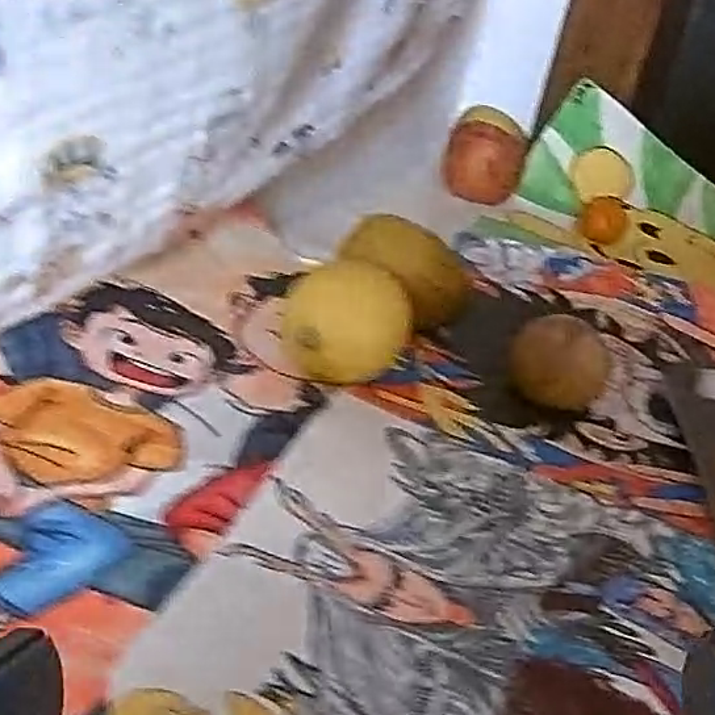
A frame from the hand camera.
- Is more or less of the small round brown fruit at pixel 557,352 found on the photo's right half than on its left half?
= more
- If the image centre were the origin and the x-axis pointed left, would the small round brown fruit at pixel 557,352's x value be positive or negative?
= negative
